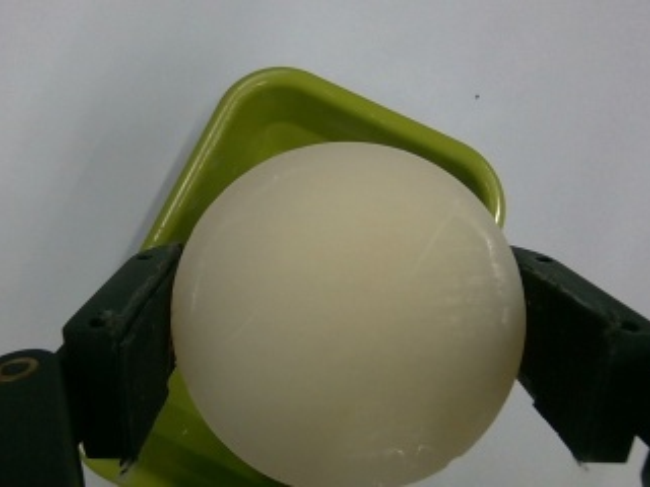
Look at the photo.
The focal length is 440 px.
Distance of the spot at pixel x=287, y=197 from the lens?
0.078 metres
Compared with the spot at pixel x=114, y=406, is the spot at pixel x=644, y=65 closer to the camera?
no
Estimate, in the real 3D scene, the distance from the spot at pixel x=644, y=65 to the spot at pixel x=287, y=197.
0.185 metres
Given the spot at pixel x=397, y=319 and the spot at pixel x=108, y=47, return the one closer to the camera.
the spot at pixel x=397, y=319
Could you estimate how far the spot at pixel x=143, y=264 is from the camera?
0.082 metres
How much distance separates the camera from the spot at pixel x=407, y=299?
0.076 metres
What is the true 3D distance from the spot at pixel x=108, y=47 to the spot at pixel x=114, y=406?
0.155 metres
